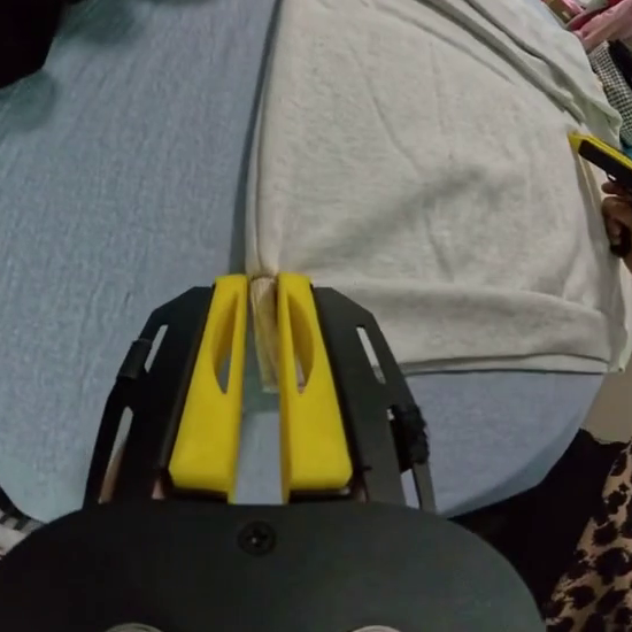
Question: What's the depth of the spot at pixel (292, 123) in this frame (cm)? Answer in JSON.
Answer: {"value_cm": 16.8}

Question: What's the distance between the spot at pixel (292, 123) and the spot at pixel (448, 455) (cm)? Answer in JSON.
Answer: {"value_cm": 24.5}

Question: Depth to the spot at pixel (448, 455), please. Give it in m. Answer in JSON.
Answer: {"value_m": 0.220}

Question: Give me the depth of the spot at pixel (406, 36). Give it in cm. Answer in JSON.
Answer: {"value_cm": 22.7}

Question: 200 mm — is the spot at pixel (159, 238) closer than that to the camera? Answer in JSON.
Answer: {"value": true}

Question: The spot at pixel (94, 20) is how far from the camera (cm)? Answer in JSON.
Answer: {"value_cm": 13.0}

